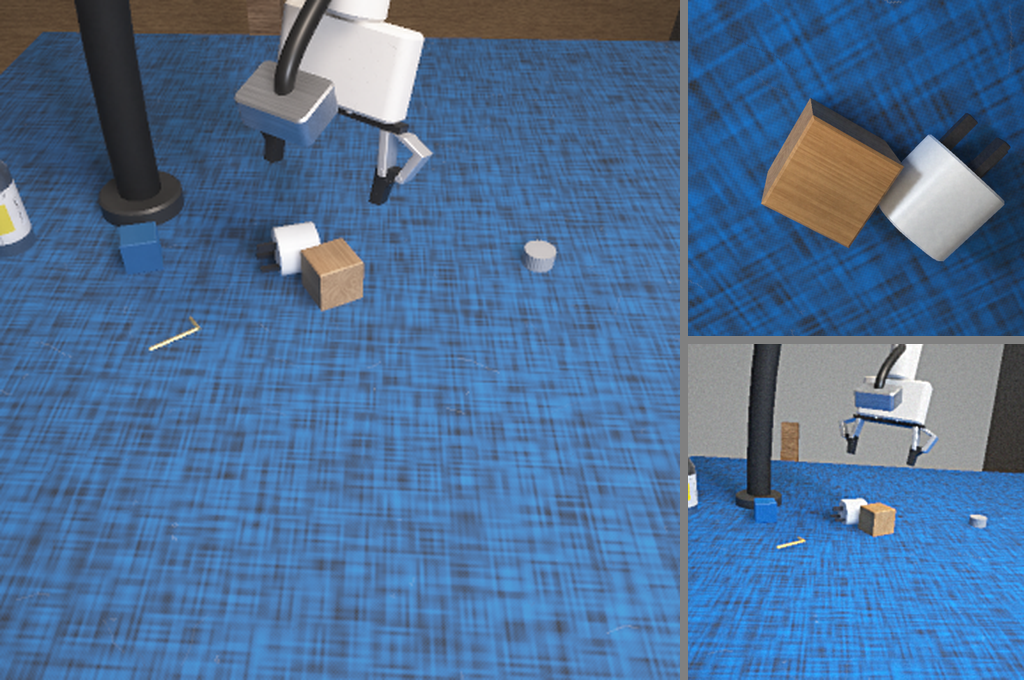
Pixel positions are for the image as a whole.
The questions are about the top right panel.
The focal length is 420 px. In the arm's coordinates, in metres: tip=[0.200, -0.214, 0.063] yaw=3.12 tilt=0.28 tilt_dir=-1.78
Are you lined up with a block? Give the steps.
Block: pixel (830, 174)
Going straight down, the gripper lands at: (837, 171)
Offset right in the image ≈ -0.003 m
Offset up in the image ≈ -0.001 m
Image right, in the arm's axes = (cos(yaw), sin(yaw)) = (cos(3.12), sin(3.12)) = (-1.000, 0.022)
Image up, in the arm's axes = (-sin(yaw), cos(yaw)) = (-0.022, -1.000)
Move = offset right * image right + offset up * image up = -0.003 * (-1.000, 0.022) + (-0.001) * (-0.022, -1.000) = (0.003, 0.001) m
New position = tip + move = (0.200, -0.214) + (0.003, 0.001) = (0.203, -0.213) m
Distance to move = sqrt(0.003^2 + 0.001^2) = 0.003 m
Lined up (within 0.02 m)? 0.003 < 0.02, so yes
